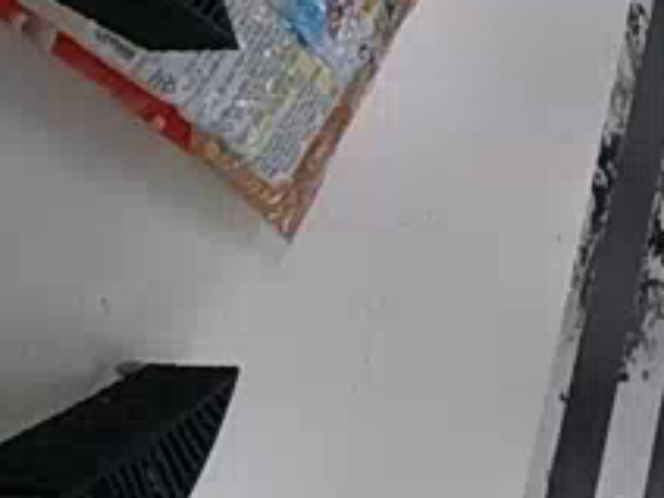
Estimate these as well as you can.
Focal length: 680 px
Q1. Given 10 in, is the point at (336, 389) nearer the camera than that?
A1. no

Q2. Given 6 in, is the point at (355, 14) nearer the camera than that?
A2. no

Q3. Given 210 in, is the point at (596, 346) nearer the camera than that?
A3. yes

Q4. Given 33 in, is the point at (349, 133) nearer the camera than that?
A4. yes

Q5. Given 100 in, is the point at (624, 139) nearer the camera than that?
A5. yes

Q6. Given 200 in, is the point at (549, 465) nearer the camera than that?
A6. yes

